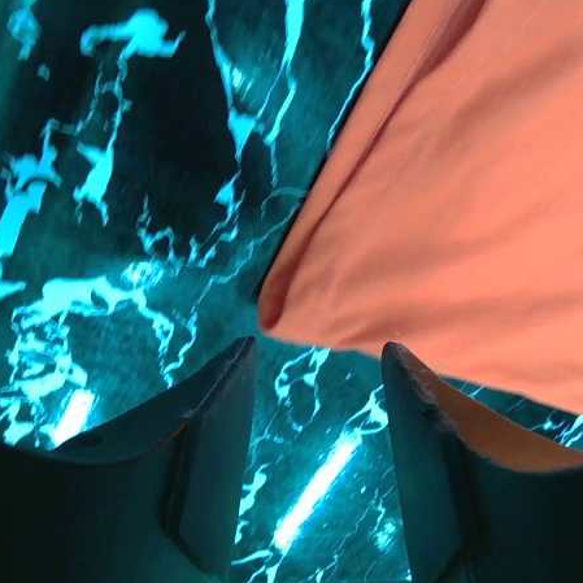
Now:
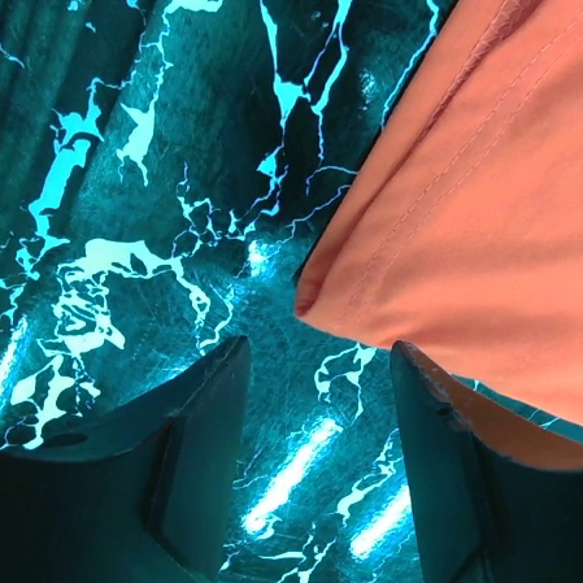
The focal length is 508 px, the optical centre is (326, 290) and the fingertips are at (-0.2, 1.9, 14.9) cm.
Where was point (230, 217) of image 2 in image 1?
[190, 245]
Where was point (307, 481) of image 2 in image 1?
[271, 481]
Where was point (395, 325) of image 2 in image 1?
[349, 327]
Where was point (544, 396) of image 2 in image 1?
[473, 369]
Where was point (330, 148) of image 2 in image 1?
[282, 174]
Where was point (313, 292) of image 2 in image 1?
[276, 307]
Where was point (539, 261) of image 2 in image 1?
[463, 256]
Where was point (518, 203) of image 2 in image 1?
[445, 209]
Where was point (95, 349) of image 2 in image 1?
[55, 391]
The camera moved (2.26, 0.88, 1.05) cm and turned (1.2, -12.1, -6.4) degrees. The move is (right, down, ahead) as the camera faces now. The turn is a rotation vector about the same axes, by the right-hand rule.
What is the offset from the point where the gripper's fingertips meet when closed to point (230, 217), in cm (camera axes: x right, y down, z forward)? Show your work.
In image 1: (190, 245)
Lens distortion: small
Corrected for the turn = (190, 245) rotated by (-1.2, 12.1, 6.4) degrees = (305, 248)
Parallax in x = 305 − 230 = 75 px
Pixels from centre = 305 − 326 = -21 px
Depth = (focal length × move right − pixels from centre × move ahead) ÷ parallax = (508 × 2.26 − (-21) × 1.05) ÷ 75 = (1148.08 − (-22.05)) ÷ 75 = 1170.13 ÷ 75 = 15.6 cm
Right of the camera = (x − centre x) × depth ÷ focal length = (230 − 326) × 15.6 ÷ 508 = -2.9 cm
Down from the camera = (y − centre y) × depth ÷ focal length = (217 − 290) × 15.6 ÷ 508 = -2.2 cm
Offset = (right, down, depth) − fingertips = (-2.9, -2.2, 15.6) − (-0.2, 1.9, 14.9) = (-2.7, -4.1, 0.7) cm
Between the fingers? no
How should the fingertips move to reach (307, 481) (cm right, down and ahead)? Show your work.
In image 1: (271, 481)
Lens distortion: small
Corrected for the turn = (271, 481) rotated by (-1.2, 12.1, 6.4) degrees = (357, 491)
Parallax in x = 357 − 307 = 50 px
Pixels from centre = 357 − 326 = 31 px
Depth = (focal length × move right − pixels from centre × move ahead) ÷ parallax = (508 × 2.26 − 31 × 1.05) ÷ 50 = (1148.08 − 32.55) ÷ 50 = 1115.53 ÷ 50 = 22.3 cm
Right of the camera = (x − centre x) × depth ÷ focal length = (307 − 326) × 22.3 ÷ 508 = -0.8 cm
Down from the camera = (y − centre y) × depth ÷ focal length = (481 − 290) × 22.3 ÷ 508 = 8.4 cm
Offset = (right, down, depth) − fingertips = (-0.8, 8.4, 22.3) − (-0.2, 1.9, 14.9) = (-0.6, 6.5, 7.4) cm
Between the fingers? no
